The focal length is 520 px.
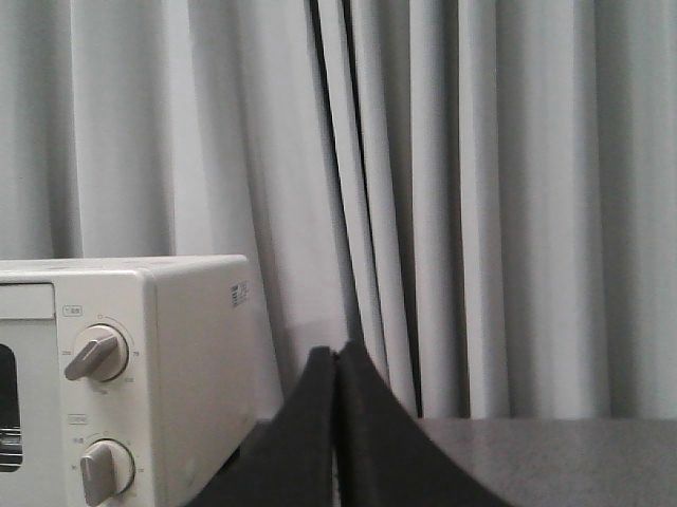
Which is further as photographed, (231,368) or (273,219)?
(273,219)

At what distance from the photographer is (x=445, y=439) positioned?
1.907 feet

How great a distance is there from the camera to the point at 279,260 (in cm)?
67.7

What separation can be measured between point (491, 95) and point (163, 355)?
440 mm

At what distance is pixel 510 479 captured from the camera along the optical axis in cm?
47.8

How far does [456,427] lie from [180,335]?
376 mm

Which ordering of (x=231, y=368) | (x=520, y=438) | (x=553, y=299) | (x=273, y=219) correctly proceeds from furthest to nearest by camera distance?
(x=273, y=219) > (x=553, y=299) > (x=520, y=438) > (x=231, y=368)

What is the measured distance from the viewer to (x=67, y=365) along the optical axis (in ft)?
1.058

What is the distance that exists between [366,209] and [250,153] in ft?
0.565

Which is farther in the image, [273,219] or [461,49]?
[273,219]

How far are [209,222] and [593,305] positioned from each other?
1.564 ft

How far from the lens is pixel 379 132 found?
614 millimetres

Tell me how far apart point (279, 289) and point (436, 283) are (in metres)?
0.200

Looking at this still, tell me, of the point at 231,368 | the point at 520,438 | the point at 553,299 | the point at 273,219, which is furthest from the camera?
the point at 273,219

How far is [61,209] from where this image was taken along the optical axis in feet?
2.359

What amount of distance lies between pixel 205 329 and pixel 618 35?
1.817 feet

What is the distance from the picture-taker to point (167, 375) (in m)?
0.370

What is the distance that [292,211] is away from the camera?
667 millimetres

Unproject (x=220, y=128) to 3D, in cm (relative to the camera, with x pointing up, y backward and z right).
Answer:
(14.4, -66.5, -14.6)

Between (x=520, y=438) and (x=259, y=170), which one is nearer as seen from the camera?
(x=520, y=438)

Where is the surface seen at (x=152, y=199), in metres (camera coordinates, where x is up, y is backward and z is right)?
(0.057, -0.700, -0.244)

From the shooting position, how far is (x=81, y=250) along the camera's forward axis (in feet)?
2.254

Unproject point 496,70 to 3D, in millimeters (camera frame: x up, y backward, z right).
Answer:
(200, -610, 188)
